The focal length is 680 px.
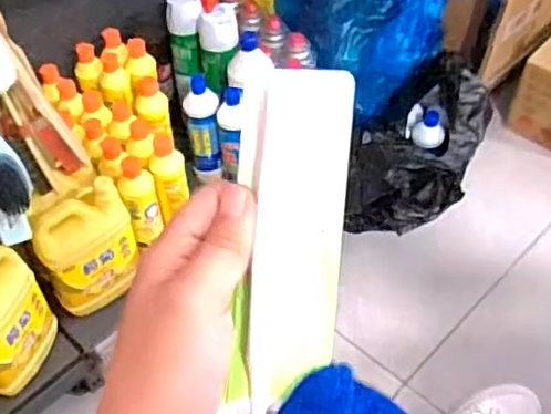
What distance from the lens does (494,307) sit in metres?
1.256

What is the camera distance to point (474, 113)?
129.6cm

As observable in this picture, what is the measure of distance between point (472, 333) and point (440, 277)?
0.116 meters

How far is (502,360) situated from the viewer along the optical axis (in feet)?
3.924

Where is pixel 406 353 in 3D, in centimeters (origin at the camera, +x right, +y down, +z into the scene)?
(22.3, 25.2, 116.8)

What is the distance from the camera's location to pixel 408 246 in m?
1.267

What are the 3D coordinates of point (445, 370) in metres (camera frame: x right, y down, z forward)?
(0.288, 0.280, 1.166)

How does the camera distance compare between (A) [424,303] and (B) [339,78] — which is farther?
(A) [424,303]

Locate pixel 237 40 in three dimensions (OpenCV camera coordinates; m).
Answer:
(-0.064, -0.264, 1.129)

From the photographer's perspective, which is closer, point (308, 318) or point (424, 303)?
point (308, 318)

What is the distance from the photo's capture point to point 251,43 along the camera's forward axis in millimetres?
1130

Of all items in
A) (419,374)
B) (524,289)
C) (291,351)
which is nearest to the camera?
(291,351)

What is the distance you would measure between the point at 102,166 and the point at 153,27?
31.6 cm

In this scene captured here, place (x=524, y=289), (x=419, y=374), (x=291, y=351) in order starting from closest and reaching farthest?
(x=291, y=351)
(x=419, y=374)
(x=524, y=289)

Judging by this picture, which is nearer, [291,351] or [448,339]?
[291,351]

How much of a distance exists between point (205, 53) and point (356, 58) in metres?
0.254

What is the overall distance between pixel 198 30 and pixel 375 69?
0.302m

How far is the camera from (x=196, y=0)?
1.152 m

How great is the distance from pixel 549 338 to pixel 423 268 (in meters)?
0.247

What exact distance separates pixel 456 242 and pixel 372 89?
330mm

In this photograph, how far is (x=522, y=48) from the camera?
4.842 ft

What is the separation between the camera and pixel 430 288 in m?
1.253

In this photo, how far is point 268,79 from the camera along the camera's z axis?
0.943ft
